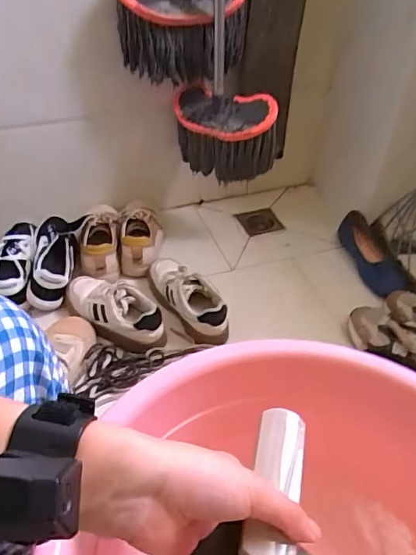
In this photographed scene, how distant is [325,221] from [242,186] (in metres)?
0.37

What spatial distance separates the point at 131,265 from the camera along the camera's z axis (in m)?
1.03

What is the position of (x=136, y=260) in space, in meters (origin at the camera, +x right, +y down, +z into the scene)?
(-0.157, -0.037, 1.027)

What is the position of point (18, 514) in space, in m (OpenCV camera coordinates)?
(-0.079, 0.099, 0.188)

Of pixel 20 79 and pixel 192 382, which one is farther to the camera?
pixel 20 79

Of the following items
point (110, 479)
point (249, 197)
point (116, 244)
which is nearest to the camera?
point (110, 479)

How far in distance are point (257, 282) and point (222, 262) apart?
10.1cm

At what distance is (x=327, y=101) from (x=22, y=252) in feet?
2.64

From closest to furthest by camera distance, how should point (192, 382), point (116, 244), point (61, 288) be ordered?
1. point (192, 382)
2. point (61, 288)
3. point (116, 244)

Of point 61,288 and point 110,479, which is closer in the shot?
point 110,479

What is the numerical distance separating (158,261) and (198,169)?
0.945ft

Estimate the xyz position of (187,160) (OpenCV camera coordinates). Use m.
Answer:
(-0.051, -0.289, 1.182)

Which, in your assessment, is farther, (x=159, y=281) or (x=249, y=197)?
(x=249, y=197)

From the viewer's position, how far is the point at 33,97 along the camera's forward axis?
3.501 ft

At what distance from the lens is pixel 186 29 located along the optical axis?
38.26 inches

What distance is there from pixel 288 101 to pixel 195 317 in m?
0.70

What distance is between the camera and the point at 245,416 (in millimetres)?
514

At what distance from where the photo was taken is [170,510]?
0.24 meters

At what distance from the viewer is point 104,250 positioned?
1016 millimetres

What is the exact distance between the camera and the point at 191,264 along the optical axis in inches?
43.70

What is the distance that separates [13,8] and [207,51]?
18.88 inches

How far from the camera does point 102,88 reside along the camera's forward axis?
3.684 feet

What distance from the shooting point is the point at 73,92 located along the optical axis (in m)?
1.09
